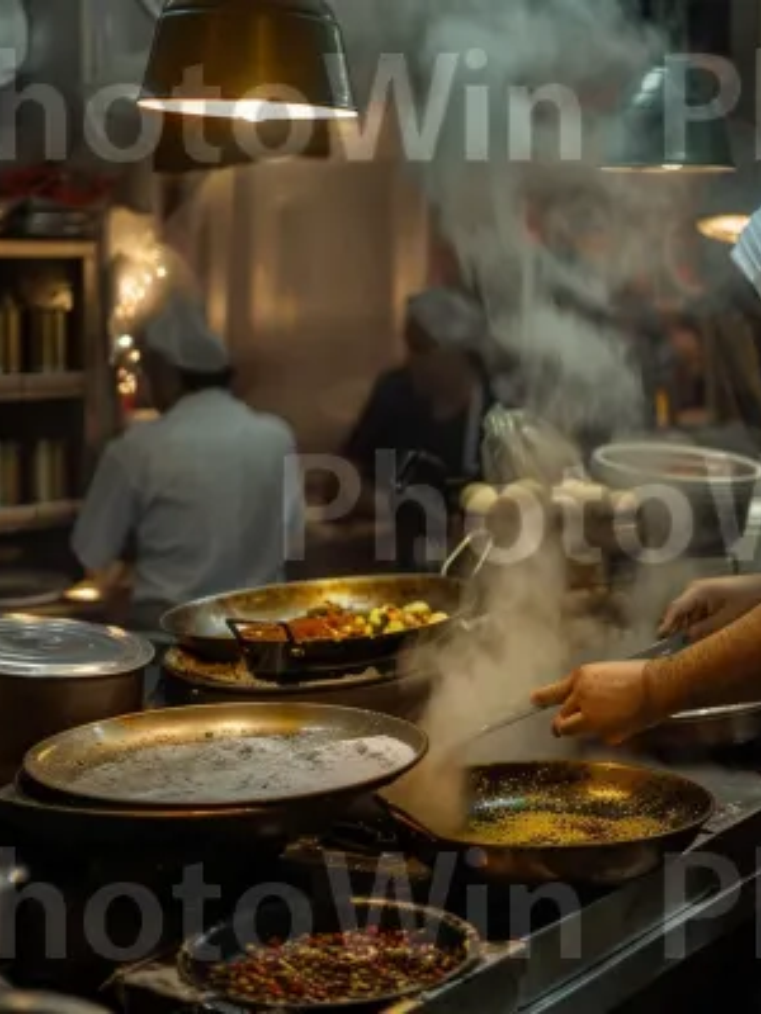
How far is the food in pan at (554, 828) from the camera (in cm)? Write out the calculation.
Opposite edges: (469, 828), (666, 828)
Real size ≈ 33.5 cm
Size in the image = 666 - 469 = 197 px
Focal length ≈ 1640 px
Distance from the camera = focal length * real size / size in the image = 1640 * 33.5 / 197 = 278.9 cm
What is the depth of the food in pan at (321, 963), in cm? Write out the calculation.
Opposite edges: (209, 979), (466, 954)
Real size ≈ 34.2 cm
Size in the image = sqrt((466 - 209)^2 + (979 - 954)^2) = 258 px
Distance from the camera = focal length * real size / size in the image = 1640 * 34.2 / 258 = 217.4 cm
